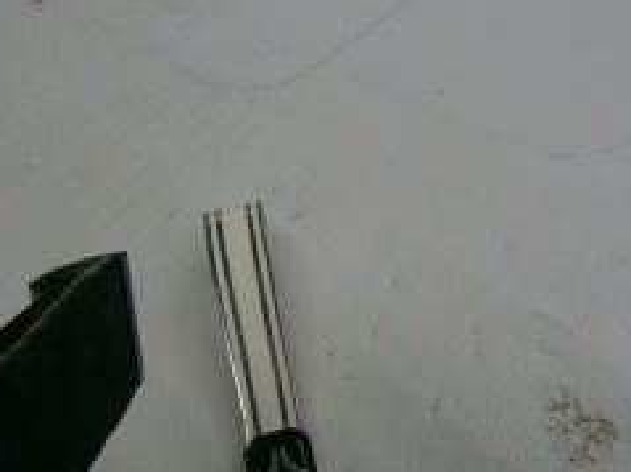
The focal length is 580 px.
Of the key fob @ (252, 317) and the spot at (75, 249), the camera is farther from the spot at (75, 249).
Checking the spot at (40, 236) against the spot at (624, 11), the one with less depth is the spot at (40, 236).
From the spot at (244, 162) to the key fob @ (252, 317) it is 3in.
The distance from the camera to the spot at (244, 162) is 9in.
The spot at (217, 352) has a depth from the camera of 6in.
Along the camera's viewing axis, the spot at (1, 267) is 8in out.
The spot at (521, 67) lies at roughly 10in from the camera.
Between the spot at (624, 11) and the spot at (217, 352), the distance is 10in.
